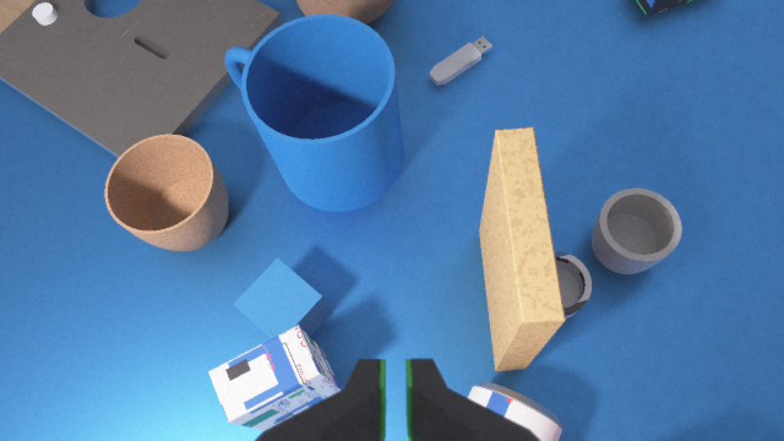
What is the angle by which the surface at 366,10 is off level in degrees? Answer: around 86 deg
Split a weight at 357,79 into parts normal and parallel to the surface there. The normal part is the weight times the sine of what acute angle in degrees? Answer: around 0 deg
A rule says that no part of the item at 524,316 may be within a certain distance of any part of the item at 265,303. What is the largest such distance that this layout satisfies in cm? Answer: around 10.1 cm
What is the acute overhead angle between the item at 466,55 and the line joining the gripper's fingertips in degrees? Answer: around 36 deg
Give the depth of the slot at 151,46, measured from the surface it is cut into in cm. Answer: around 0.7 cm
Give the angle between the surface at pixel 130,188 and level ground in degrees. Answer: around 85 deg
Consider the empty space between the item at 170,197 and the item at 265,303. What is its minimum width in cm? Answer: around 5.4 cm
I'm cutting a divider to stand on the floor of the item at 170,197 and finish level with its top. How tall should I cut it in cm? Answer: around 5.0 cm
